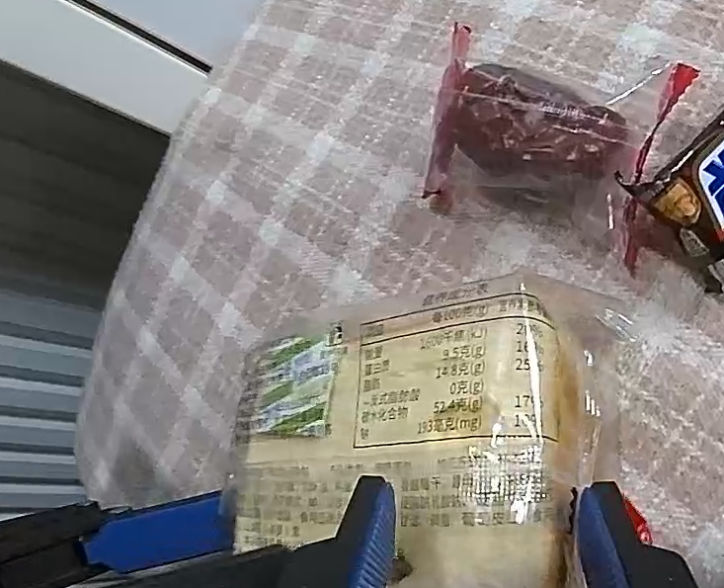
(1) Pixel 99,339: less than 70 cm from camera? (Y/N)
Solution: Y
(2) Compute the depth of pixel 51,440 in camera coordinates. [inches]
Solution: Approximately 19.7 in
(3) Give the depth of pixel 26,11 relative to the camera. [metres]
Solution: Approximately 0.234 m
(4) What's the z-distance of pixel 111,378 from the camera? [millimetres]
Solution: Approximately 293 mm
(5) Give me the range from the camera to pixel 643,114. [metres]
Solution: Approximately 0.156 m
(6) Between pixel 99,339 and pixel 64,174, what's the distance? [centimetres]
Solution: Approximately 17.3 cm
